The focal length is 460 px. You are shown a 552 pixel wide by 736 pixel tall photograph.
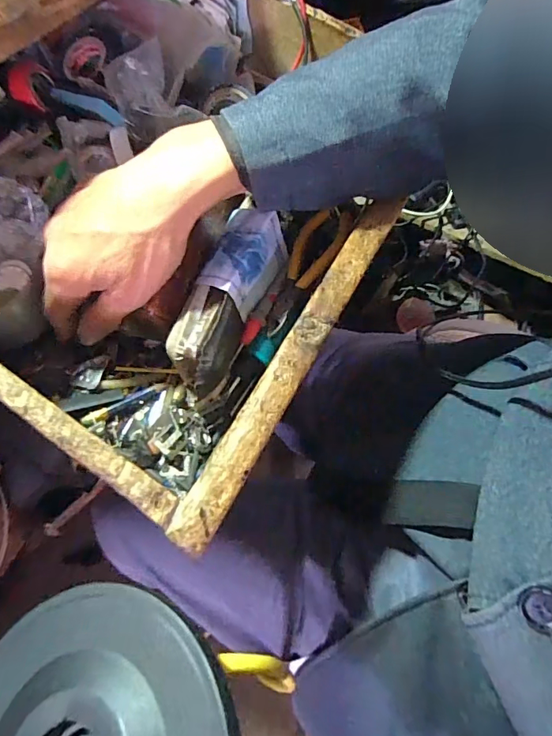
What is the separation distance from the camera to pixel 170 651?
224 mm

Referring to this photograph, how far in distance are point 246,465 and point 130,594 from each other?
88 mm

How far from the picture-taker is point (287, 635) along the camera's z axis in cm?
39.9

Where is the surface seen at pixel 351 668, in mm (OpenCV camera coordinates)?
(51, 213, 382)

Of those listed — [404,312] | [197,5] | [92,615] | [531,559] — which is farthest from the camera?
[404,312]

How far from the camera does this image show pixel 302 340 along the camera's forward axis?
0.851 feet

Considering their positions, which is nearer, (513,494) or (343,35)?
(513,494)

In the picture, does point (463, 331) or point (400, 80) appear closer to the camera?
point (400, 80)

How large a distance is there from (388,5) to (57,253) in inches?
30.88

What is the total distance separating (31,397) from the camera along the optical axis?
0.744 feet

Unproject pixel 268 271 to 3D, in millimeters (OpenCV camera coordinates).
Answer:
(-6, -72, 323)

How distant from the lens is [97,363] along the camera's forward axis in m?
0.34

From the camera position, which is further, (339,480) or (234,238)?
(339,480)

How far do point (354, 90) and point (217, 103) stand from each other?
7.43 inches

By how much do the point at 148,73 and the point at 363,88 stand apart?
204 mm

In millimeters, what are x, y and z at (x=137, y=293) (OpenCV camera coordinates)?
(-86, -48, 270)

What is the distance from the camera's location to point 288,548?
1.343ft

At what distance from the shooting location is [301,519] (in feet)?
1.40

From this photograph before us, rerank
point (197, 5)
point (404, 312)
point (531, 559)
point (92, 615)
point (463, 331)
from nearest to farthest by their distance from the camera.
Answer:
point (92, 615) → point (531, 559) → point (197, 5) → point (463, 331) → point (404, 312)

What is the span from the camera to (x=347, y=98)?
24.0cm

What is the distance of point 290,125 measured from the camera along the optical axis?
0.785 ft

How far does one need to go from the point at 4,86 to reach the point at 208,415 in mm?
317

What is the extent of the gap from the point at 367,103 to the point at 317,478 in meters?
0.32
